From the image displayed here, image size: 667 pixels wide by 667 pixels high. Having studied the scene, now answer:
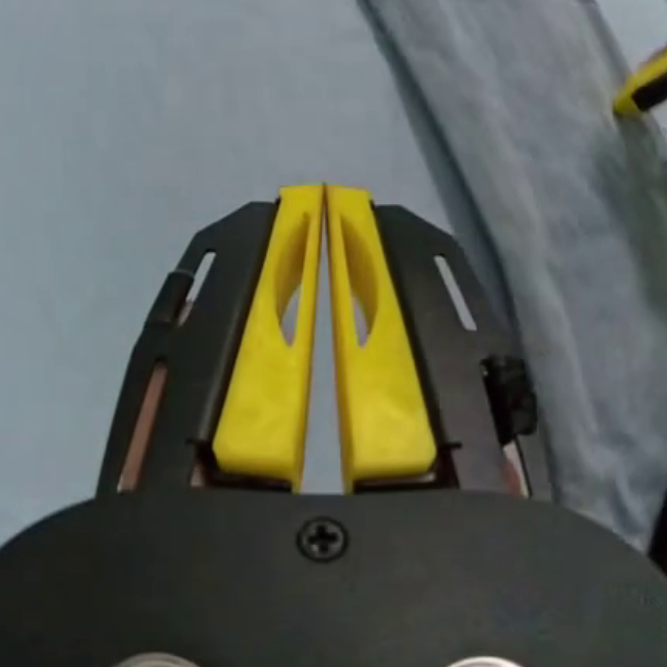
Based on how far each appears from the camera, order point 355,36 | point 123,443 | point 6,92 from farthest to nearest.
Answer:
point 355,36, point 6,92, point 123,443

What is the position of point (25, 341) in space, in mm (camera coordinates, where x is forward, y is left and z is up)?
(159, 127, -11)

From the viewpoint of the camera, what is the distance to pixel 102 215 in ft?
0.57

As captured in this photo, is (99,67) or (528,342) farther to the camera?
(528,342)

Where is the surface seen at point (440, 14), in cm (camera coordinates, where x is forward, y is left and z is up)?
(23.4, -7.6, 20.8)

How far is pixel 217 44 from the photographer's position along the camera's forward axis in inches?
7.41

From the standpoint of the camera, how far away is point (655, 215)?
0.997 ft

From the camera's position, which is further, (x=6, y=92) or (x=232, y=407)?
(x=6, y=92)

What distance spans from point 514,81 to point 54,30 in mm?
292

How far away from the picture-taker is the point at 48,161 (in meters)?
0.16

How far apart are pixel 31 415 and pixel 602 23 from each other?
1.729 ft

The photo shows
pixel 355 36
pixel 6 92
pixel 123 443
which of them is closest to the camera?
pixel 123 443

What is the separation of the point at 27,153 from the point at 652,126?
0.48 m

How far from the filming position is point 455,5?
241 millimetres

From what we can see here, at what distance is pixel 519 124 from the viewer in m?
0.25

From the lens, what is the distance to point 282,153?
0.669 feet

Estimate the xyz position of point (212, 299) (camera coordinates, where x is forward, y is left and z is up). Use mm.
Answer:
(88, 24, 6)

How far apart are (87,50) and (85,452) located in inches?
7.35

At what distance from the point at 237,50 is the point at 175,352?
190mm

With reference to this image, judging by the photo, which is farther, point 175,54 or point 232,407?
point 175,54

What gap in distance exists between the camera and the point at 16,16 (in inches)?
5.45

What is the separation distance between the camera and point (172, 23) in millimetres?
176

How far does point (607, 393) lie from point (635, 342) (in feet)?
0.16
